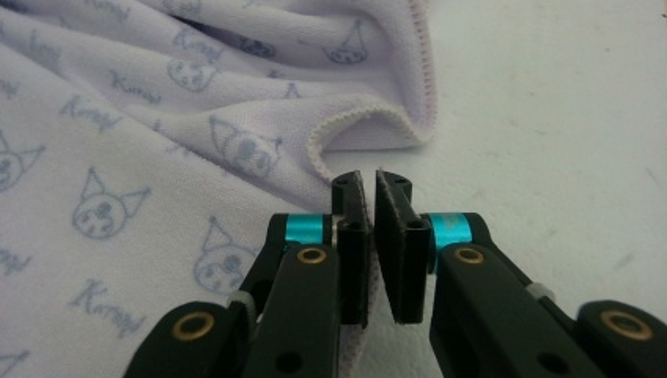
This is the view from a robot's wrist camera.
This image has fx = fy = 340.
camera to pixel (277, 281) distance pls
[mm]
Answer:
Its depth is about 63 mm.
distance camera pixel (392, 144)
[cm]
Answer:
Estimated at 12.7 cm.
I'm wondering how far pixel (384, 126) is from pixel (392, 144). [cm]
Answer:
Somewhere around 0.7 cm.
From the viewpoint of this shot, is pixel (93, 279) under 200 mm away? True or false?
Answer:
True.
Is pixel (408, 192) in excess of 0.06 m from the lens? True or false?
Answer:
True.
